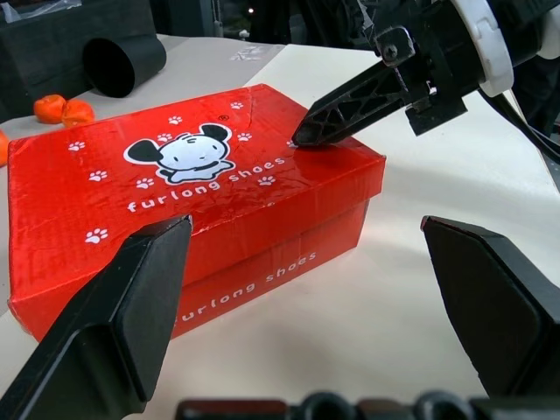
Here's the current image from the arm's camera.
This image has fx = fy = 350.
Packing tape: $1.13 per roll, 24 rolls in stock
How far away from the viewer does the white cartoon mouse logo at pixel (179, 157) sit? Roughly is fine.
Answer:
approx. 214mm
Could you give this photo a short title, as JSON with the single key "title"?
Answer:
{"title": "Robot Grippers Around a Red Furlong Shoes Box"}
Estimate how far from the lens point (465, 268) is. Roughly is fine.
Answer:
approx. 82mm
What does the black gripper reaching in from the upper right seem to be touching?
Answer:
the lid of the red box
Using depth, how far is point (118, 269) from the white cartoon mouse logo at pixel (179, 157)? Roughly is fine.
Answer:
approx. 156mm
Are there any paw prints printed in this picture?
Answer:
Yes, there are white paw prints on the box lid.
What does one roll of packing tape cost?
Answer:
$1.13 per roll
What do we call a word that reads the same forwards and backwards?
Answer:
A word that reads the same both ways is called a palindrome.
Please report how much more distance separates the camera from point (307, 18) than from point (118, 269). Roughly is fine.
Answer:
approx. 1021mm
